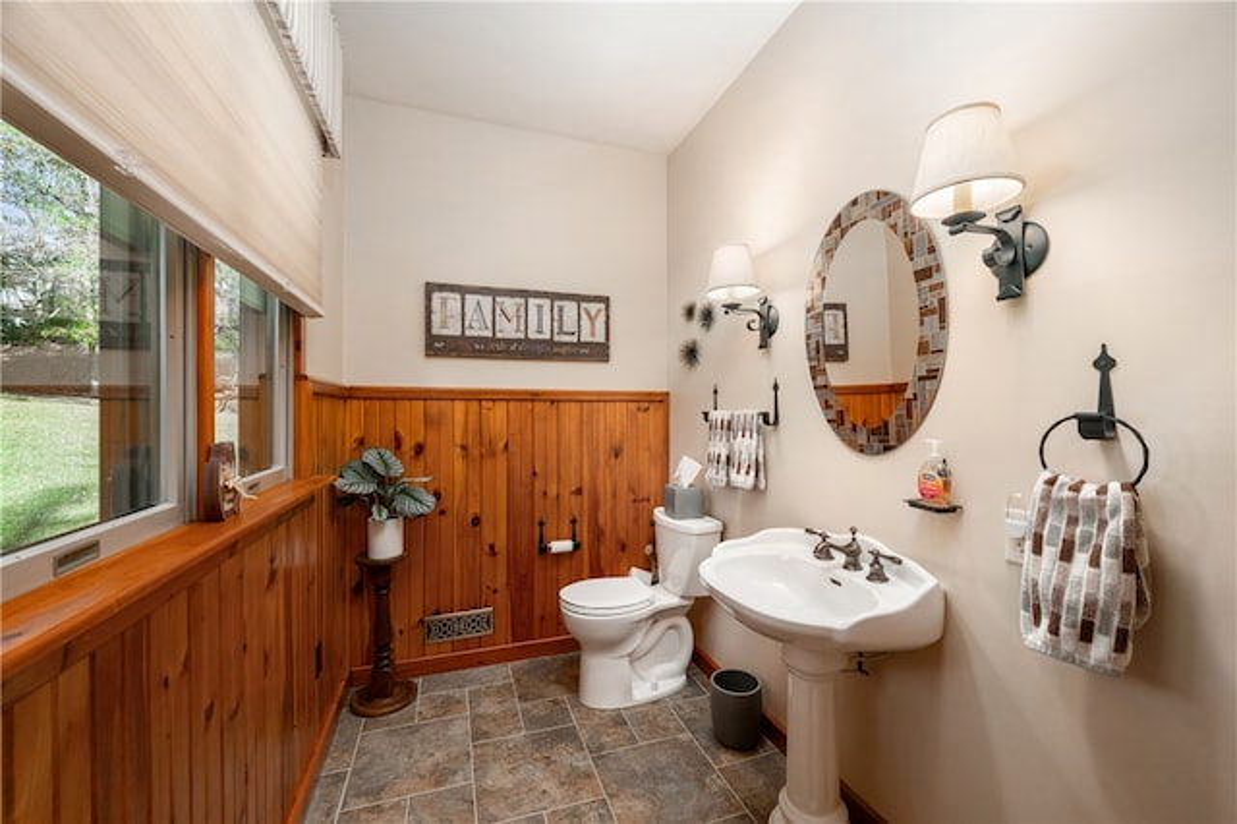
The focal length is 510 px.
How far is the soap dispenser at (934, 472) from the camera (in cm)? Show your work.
Edge pixels: (933, 438), (934, 506)
Real size: about 17.9 cm
Size in pixels = sqrt((934 - 933)^2 + (506 - 438)^2) = 68 px
Distance = focal length * real size / size in pixels = 510 * 17.9 / 68 = 134.2 cm
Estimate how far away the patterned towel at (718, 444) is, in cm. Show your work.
Edge pixels: (718, 409), (718, 487)
Real size: about 35.4 cm
Size in pixels = 487 - 409 = 78 px
Distance = focal length * real size / size in pixels = 510 * 35.4 / 78 = 231.5 cm
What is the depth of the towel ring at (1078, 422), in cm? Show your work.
Edge pixels: (1039, 437), (1150, 459)
Real size: about 22.1 cm
Size in pixels = sqrt((1150 - 1039)^2 + (459 - 437)^2) = 113 px
Distance = focal length * real size / size in pixels = 510 * 22.1 / 113 = 99.7 cm
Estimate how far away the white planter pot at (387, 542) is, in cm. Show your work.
Edge pixels: (385, 518), (385, 561)
Real size: about 18.8 cm
Size in pixels = 561 - 518 = 43 px
Distance = focal length * real size / size in pixels = 510 * 18.8 / 43 = 223.0 cm
